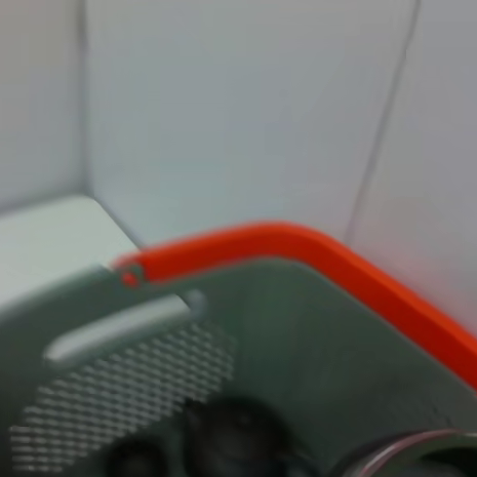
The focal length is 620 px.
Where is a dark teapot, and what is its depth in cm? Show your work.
Pixel: (236, 440)
Edges: (185, 445), (288, 445)
Apparent size = 288 − 185 = 103 px
Physical size ≈ 7.5 cm
Depth = focal length × physical size ÷ apparent size = 620 × 7.5 ÷ 103 = 45.1 cm
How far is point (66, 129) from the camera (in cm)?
71.3
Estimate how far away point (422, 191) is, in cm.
35.7
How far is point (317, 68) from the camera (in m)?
0.399
